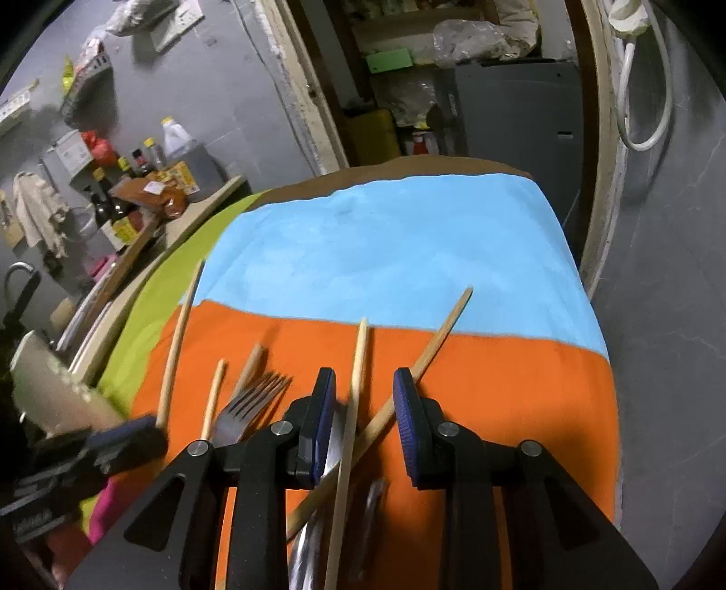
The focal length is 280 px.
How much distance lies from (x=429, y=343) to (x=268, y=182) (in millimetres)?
663

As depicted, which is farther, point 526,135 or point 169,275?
point 526,135

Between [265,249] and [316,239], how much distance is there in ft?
0.169

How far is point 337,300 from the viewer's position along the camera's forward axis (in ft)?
0.616

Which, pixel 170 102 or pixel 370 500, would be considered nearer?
pixel 370 500

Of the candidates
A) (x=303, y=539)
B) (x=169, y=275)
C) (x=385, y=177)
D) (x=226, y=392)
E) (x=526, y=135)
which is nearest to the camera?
(x=303, y=539)

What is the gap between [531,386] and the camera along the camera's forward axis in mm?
112

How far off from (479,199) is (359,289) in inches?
5.25

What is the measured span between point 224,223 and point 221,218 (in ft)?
0.150

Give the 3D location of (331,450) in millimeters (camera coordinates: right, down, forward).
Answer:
(-14, 71, 120)

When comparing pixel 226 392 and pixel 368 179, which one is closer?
pixel 226 392

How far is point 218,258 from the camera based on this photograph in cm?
27.5

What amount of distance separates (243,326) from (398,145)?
1589 mm

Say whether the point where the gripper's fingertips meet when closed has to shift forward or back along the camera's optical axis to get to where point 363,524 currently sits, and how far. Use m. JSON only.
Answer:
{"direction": "back", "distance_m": 0.033}

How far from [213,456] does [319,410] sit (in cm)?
3.9

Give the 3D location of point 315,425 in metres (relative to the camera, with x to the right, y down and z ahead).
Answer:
(-0.014, 0.039, 0.081)

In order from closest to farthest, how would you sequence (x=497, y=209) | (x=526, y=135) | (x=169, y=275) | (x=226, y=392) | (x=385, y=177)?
(x=226, y=392) → (x=497, y=209) → (x=385, y=177) → (x=169, y=275) → (x=526, y=135)

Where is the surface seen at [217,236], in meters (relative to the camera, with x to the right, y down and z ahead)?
(-0.194, -0.091, 0.336)

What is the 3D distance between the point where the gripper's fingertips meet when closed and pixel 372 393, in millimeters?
16

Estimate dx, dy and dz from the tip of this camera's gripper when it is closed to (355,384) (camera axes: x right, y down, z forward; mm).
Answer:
(-4, 5, 8)

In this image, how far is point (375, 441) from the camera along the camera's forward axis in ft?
0.404

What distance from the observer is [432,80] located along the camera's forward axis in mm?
1216

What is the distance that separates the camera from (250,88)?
1.496ft

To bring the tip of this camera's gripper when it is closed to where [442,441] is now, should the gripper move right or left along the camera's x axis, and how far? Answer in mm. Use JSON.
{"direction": "right", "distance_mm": 23}

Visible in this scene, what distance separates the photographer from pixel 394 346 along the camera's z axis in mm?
153

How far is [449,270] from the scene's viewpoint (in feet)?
0.567

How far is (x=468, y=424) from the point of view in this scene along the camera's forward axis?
11.3cm
